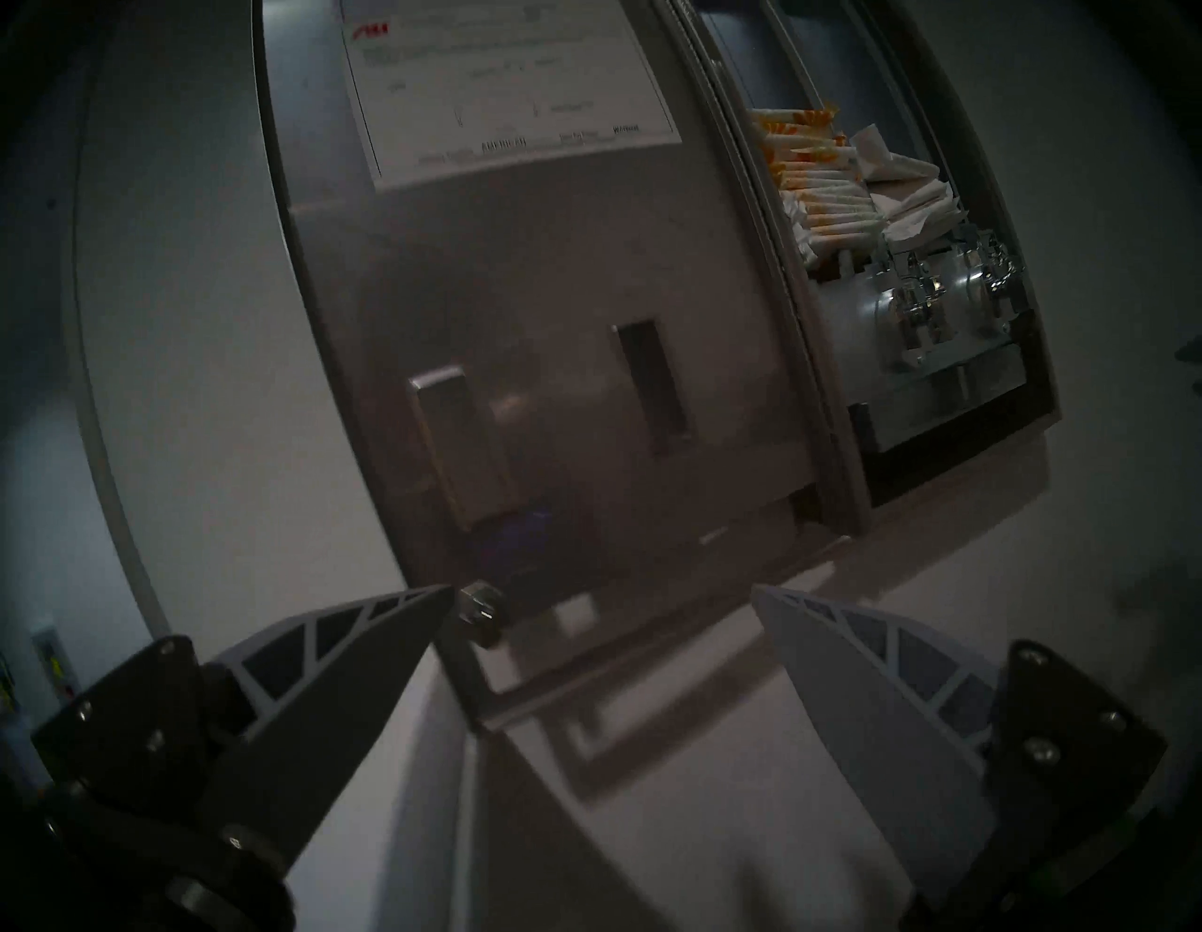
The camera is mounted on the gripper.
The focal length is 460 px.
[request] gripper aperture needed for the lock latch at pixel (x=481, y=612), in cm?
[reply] 2.6 cm
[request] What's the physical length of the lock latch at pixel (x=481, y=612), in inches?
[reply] 1.6 in
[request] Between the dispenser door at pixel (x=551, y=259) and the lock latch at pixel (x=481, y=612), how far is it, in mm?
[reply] 214 mm
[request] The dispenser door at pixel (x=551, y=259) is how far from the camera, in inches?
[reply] 10.7 in
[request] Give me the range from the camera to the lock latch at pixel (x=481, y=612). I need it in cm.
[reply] 25.7 cm
